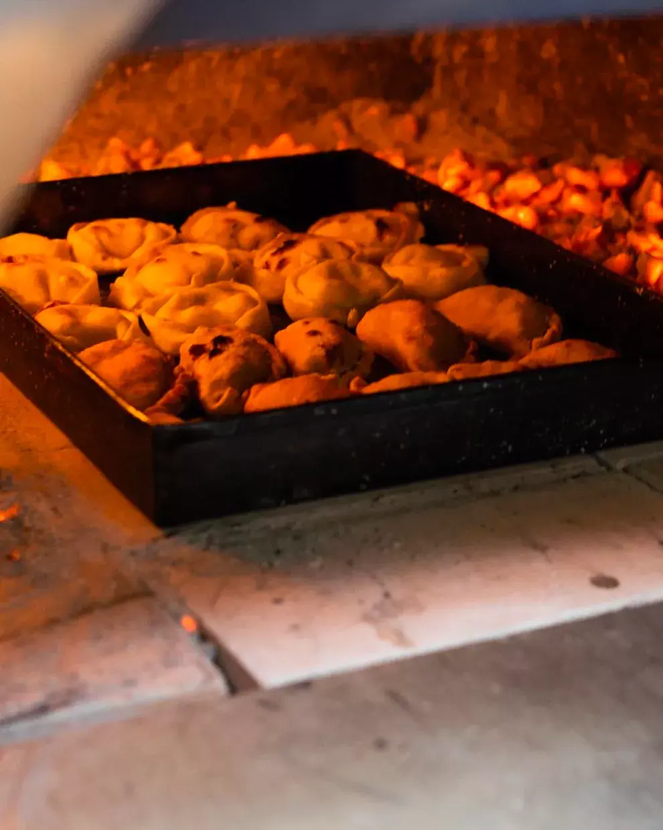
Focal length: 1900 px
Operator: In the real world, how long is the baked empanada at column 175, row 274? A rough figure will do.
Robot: About 0.1 m.
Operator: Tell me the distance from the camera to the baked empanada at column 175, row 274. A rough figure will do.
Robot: About 1.4 m.
